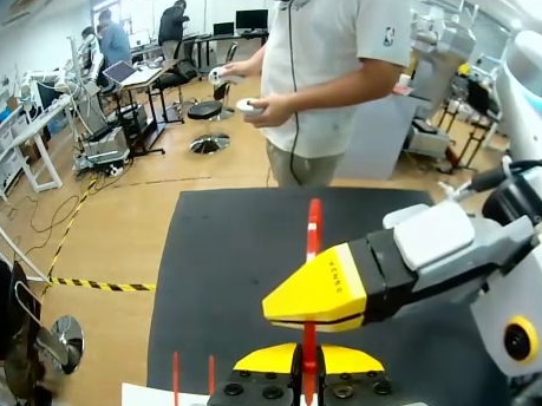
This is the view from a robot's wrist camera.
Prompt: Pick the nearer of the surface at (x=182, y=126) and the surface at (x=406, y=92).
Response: The surface at (x=406, y=92)

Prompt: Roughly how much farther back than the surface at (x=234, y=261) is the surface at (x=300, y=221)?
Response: About 2.8 inches

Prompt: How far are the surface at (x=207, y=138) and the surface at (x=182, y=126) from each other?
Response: About 22.1 inches

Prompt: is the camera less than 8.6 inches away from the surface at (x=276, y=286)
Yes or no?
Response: No

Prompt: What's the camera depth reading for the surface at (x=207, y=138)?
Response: About 89.2 inches

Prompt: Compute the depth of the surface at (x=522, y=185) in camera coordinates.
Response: About 3.6 inches

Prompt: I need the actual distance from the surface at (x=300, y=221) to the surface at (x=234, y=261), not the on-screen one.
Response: About 6.7 inches

